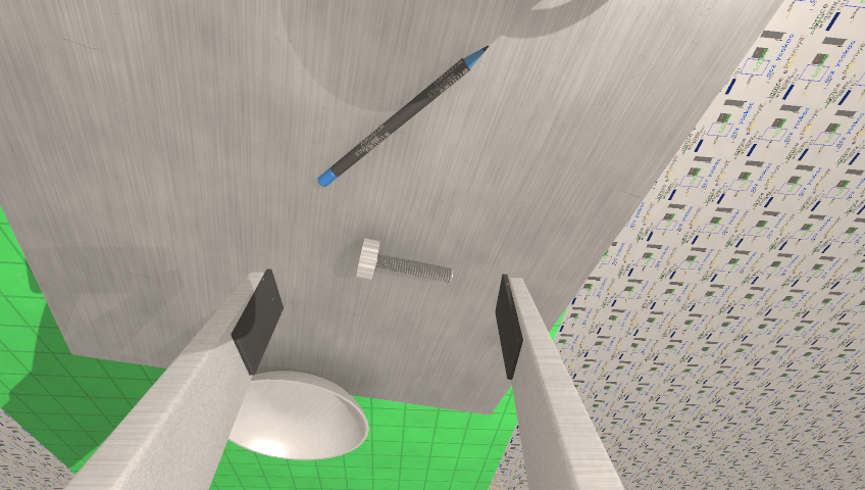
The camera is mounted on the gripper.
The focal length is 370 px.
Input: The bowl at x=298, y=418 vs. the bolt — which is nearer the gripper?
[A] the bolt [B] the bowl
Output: [A]
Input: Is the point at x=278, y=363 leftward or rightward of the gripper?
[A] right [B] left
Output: [B]
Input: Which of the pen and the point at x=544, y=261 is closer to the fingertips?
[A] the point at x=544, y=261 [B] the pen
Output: [B]
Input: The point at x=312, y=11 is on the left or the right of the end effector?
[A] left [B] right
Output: [A]
